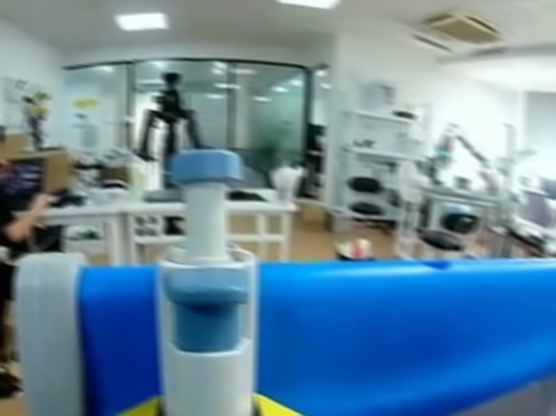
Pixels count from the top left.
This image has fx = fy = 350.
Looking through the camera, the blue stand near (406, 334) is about 0.12m away.
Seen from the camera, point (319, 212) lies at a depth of 4.08m.
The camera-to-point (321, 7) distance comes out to 3.58m.
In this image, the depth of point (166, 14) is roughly 3.80m.
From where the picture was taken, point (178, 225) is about 2.99m away.
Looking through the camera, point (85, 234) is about 2.94m away.
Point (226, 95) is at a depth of 5.51m.
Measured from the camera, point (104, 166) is 3.42m away.
